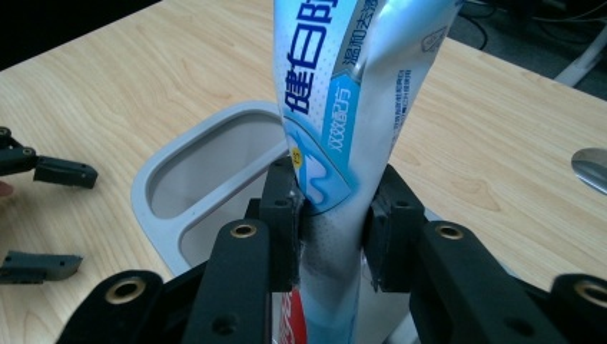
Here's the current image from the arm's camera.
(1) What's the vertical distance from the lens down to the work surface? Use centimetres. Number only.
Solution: 21.4
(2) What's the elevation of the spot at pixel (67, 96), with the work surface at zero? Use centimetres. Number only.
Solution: 0.0
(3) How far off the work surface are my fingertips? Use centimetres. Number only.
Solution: 11.7
